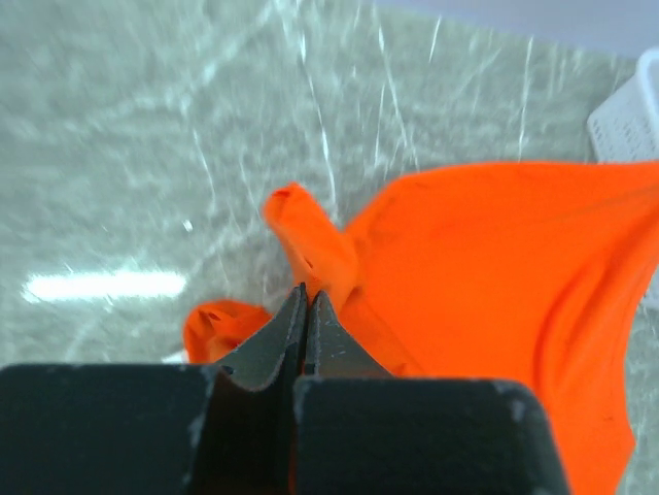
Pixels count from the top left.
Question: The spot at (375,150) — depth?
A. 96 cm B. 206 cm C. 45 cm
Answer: C.

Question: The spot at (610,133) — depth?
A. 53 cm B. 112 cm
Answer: A.

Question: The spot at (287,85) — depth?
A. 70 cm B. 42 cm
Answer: B.

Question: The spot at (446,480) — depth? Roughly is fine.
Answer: 3 cm.

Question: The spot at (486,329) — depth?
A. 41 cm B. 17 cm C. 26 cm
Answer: A.

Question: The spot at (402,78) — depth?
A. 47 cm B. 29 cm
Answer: A.

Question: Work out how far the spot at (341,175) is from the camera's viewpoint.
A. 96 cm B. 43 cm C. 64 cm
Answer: B.

